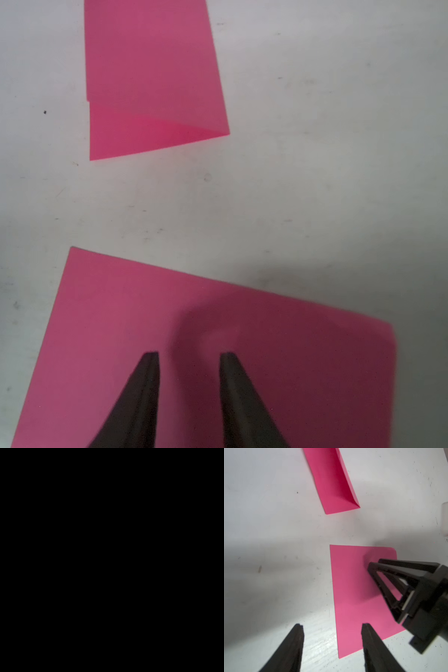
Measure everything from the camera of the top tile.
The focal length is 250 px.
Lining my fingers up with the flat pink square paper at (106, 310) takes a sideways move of 1.6 in left.
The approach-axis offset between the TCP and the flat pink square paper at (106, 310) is 1.1 in.
